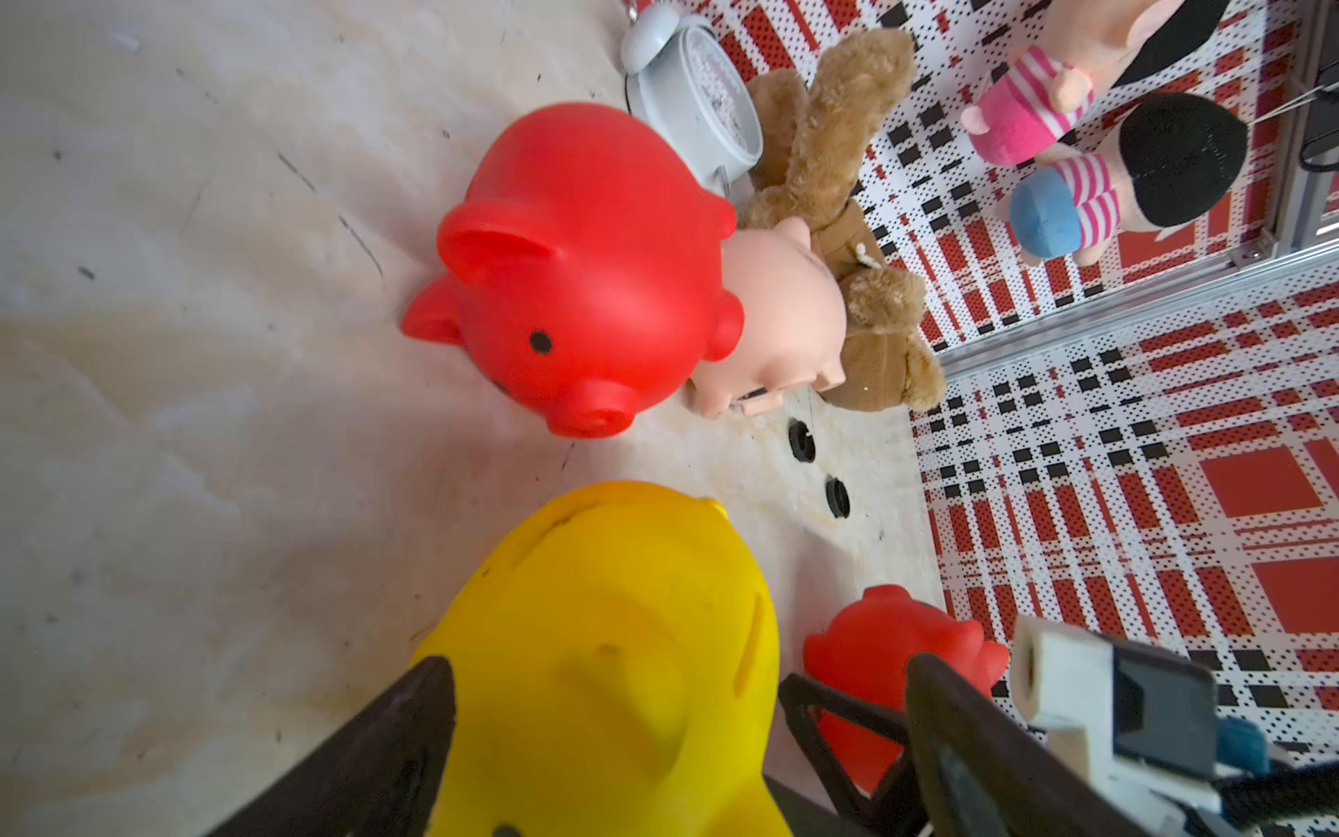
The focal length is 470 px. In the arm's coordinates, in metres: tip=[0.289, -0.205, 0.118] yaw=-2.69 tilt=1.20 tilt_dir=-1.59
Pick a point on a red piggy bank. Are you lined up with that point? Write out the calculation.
Red piggy bank: pixel (583, 303)
Spot straight below the gripper: (435, 686)
Offset right in the image: about -0.015 m (measured parallel to the ground, though from here the point appears right of the landing spot)
Offset up in the image: about 0.097 m
Image right, in the arm's axes = (cos(yaw), sin(yaw)) = (cos(-2.69), sin(-2.69)) = (-0.900, -0.436)
Image up, in the arm's axes = (-sin(yaw), cos(yaw)) = (0.436, -0.900)
Move = offset right * image right + offset up * image up = -0.015 * (-0.900, -0.436) + 0.097 * (0.436, -0.900) = (0.056, -0.081) m
New position = tip + move = (0.289, -0.205) + (0.056, -0.081) = (0.345, -0.286) m
Distance to move = sqrt(0.056^2 + (-0.081)^2) = 0.098 m
Lined up (within 0.02 m)? 0.098 >= 0.02, so no
